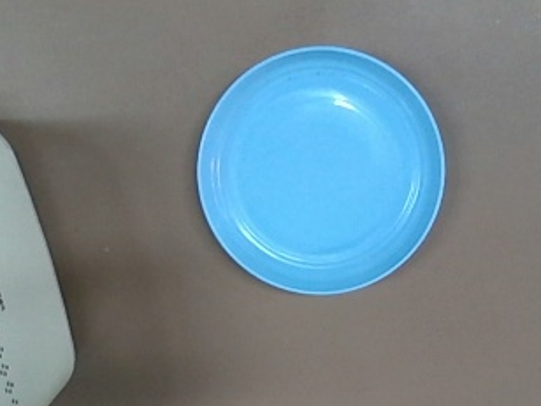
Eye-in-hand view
the spot at x=406, y=391 z-depth (mm): 600
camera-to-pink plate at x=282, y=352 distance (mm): no pink plate in this image
the blue plate at x=318, y=167 / the spot at x=308, y=243 distance (mm): 64
